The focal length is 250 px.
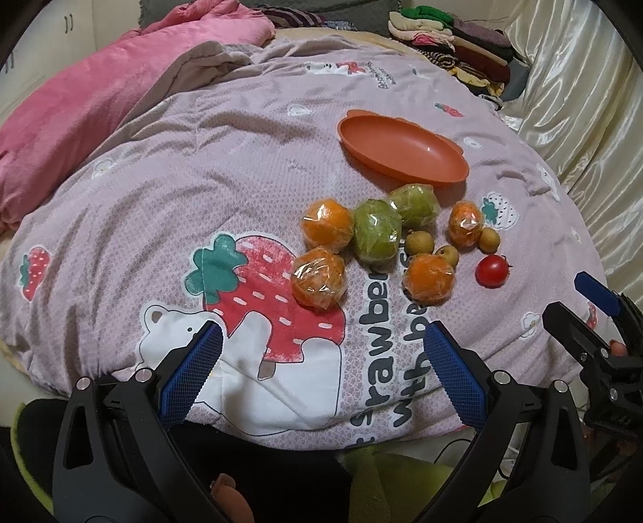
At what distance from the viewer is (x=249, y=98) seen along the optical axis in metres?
0.287

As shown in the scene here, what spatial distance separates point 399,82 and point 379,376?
582 millimetres

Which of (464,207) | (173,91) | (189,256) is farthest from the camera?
(173,91)

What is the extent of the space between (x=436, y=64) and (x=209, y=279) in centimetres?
176.4

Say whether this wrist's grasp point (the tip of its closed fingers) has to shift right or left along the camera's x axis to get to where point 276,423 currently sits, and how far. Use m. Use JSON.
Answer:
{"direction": "left", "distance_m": 0.026}

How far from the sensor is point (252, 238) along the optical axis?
0.183 m

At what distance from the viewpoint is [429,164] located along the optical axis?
0.268 m

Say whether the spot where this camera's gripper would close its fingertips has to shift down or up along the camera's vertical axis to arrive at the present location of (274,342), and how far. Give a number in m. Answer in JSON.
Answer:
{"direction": "down", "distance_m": 0.019}

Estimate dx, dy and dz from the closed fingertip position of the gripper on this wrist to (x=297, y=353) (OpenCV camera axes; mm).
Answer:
(-15, 26, 18)

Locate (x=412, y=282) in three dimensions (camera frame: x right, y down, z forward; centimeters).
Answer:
(6.7, 1.8, 17.3)

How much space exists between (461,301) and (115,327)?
0.268 metres

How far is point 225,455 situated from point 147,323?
0.340ft

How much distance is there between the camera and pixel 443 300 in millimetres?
176

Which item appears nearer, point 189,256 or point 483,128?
point 189,256

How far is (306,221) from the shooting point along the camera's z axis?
173mm

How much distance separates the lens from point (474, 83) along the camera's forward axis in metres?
1.137

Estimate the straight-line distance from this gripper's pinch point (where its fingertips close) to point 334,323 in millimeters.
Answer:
34

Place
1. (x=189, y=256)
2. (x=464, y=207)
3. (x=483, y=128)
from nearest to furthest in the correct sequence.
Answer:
(x=189, y=256), (x=464, y=207), (x=483, y=128)

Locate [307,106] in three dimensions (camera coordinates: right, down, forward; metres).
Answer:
(-0.019, -0.208, 0.295)

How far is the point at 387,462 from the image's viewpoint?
0.142 meters

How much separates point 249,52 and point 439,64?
1.359m

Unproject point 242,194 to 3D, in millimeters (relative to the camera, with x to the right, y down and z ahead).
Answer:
(-65, -53, 195)

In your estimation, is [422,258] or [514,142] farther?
[514,142]

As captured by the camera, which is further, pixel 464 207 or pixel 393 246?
pixel 464 207

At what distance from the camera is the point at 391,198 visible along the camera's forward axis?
20.5cm

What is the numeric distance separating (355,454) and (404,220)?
0.195 m

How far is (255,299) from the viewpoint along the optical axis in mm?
161
